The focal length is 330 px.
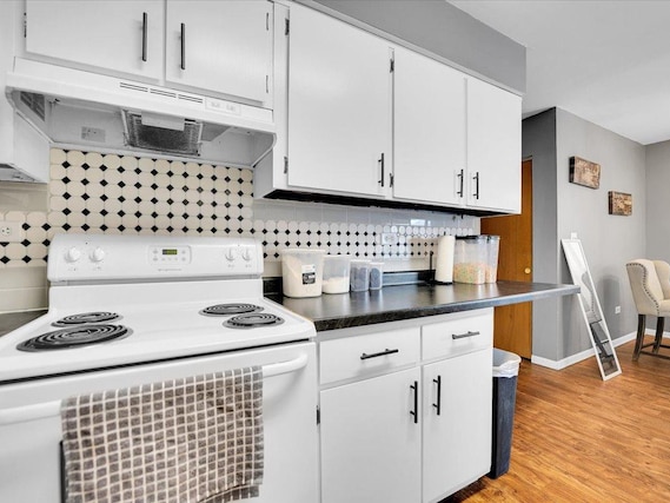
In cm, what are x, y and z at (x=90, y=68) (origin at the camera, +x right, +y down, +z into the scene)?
(-78, -58, 104)

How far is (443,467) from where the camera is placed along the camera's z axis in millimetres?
1419

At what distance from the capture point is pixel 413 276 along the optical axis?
83.4 inches

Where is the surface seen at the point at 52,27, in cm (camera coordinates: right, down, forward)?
(-85, -67, 99)

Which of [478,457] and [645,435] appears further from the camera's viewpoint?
[645,435]

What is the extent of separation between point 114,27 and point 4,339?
98cm

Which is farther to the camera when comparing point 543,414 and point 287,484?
point 543,414

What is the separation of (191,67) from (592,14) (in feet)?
7.73

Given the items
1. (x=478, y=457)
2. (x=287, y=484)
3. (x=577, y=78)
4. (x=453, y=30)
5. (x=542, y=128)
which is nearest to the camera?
(x=287, y=484)

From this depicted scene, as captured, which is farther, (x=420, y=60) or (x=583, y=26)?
(x=583, y=26)

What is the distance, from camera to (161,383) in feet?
2.49

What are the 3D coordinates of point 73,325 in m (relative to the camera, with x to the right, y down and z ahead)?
(-0.79, 0.22, 0.99)

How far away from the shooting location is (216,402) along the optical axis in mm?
815

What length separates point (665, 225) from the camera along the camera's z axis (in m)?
4.40

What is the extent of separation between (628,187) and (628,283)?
3.99 feet

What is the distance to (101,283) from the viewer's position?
122cm

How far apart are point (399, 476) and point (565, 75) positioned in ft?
10.4

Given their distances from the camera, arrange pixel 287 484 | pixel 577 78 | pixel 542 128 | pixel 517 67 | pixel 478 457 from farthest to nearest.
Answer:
1. pixel 542 128
2. pixel 577 78
3. pixel 517 67
4. pixel 478 457
5. pixel 287 484

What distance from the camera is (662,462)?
1893mm

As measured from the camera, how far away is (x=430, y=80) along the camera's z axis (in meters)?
1.78

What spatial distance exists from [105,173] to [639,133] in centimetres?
557

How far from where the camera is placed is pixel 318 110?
4.74ft

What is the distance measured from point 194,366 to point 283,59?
1213mm
